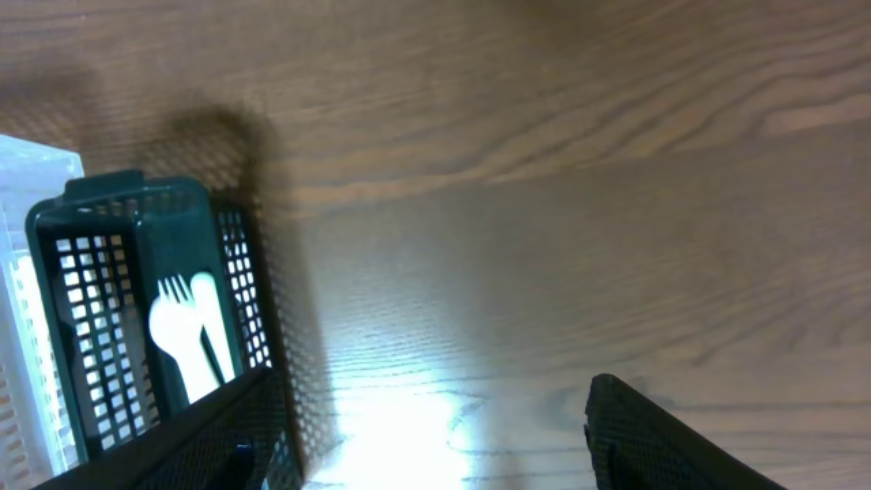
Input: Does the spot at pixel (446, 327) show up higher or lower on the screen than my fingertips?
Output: higher
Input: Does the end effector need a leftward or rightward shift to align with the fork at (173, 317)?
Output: left
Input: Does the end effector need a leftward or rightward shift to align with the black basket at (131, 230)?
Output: left
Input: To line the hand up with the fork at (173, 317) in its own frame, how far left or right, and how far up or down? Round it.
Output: 0.22 meters left, 0.14 meters down
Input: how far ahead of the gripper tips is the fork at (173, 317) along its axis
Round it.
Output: approx. 0.24 meters
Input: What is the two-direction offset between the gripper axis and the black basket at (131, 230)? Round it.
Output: 0.26 meters left, 0.07 meters down
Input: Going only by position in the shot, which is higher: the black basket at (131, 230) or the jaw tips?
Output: the black basket at (131, 230)
